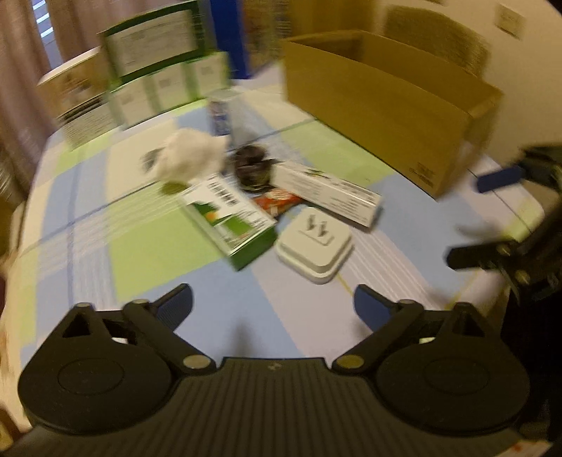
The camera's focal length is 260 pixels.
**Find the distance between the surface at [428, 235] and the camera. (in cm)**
approx. 27.1 cm

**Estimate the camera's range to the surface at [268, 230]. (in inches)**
approx. 10.2 in

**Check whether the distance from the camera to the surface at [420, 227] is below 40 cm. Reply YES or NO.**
YES

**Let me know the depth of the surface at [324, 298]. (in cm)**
approx. 23.7 cm

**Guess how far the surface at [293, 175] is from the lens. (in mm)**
approx. 294 mm

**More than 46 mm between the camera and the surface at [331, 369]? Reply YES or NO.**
YES

